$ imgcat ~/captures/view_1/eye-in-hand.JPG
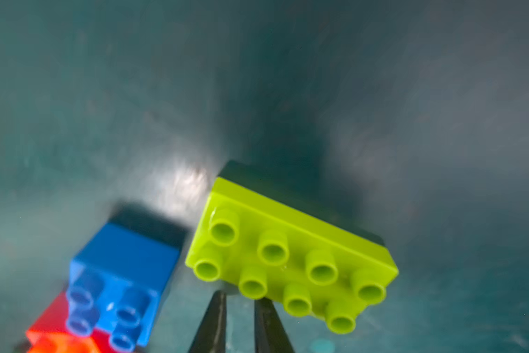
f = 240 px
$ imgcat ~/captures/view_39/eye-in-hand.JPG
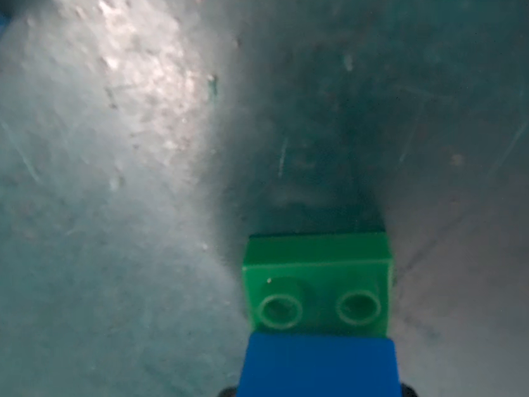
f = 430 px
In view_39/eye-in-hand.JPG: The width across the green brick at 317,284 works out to 21 mm.
